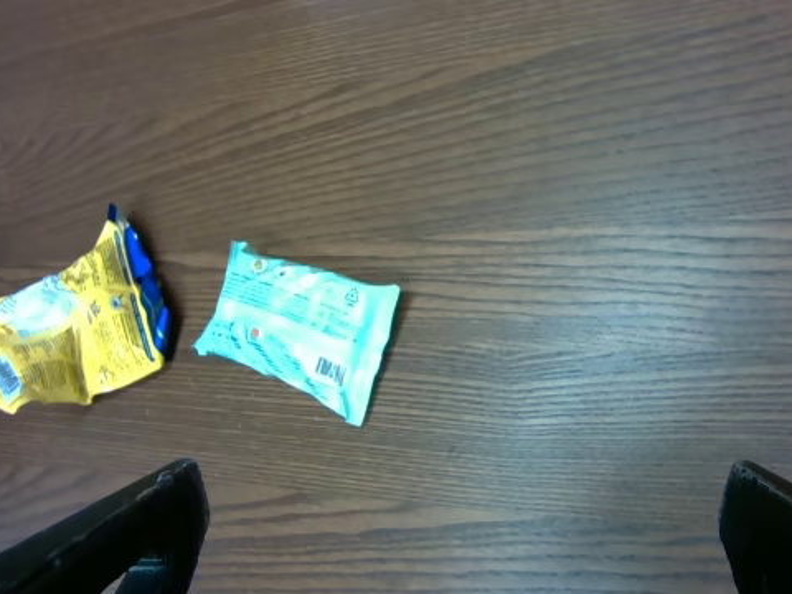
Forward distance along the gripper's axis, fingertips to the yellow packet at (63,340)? 27.8 cm
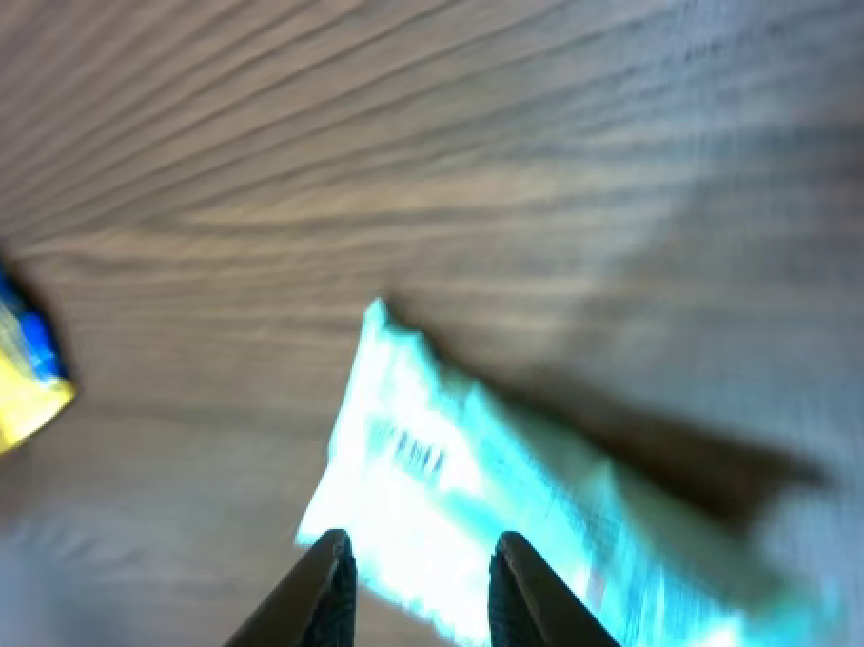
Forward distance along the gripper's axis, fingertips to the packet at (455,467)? 5.9 cm
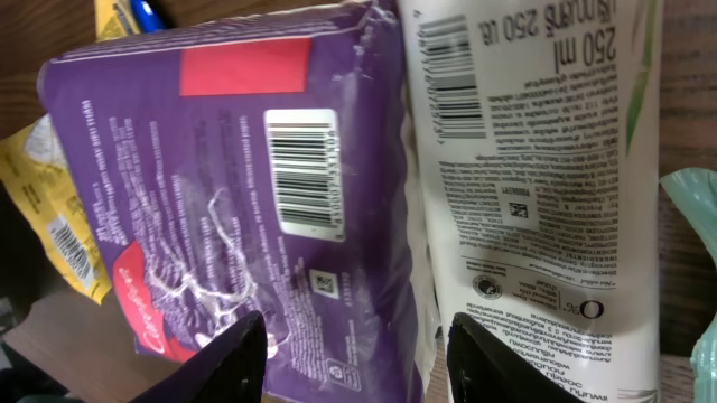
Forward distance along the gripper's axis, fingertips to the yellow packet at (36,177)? 12.4 cm
